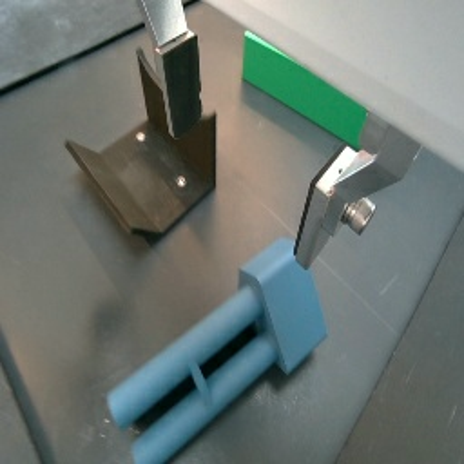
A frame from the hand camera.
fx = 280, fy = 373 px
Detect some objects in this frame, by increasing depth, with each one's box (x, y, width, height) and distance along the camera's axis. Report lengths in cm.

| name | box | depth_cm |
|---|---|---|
| blue plastic part | [107, 288, 156, 140] | 17.8 |
| blue plastic part | [132, 335, 145, 129] | 18.8 |
| blue plastic part | [239, 239, 87, 134] | 20.1 |
| black metal bracket | [65, 49, 151, 187] | 31.3 |
| green rectangular block | [243, 31, 125, 118] | 38.1 |

